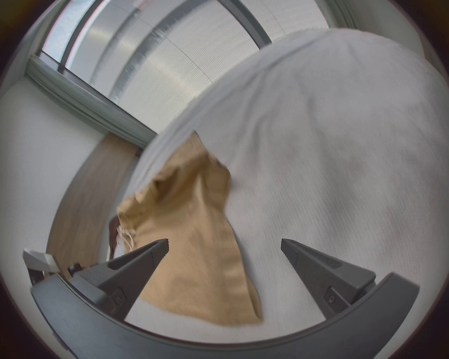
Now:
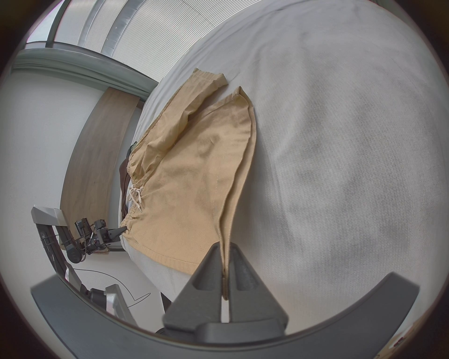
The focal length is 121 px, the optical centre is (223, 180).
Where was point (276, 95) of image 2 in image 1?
[283, 207]
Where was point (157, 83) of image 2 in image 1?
[156, 135]
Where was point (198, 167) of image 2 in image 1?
[188, 281]
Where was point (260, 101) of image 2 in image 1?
[262, 213]
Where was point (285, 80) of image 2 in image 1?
[293, 183]
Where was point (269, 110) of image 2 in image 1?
[274, 231]
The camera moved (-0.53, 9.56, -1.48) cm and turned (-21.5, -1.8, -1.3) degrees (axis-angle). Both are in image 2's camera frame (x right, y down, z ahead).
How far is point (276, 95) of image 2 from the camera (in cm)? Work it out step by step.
In image 1: (283, 207)
Lens distortion: too large to triangulate
Estimated depth ≈ 12.8 cm
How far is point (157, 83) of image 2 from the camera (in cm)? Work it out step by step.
In image 1: (156, 135)
Lens distortion: too large to triangulate
Estimated depth ≈ 92.8 cm
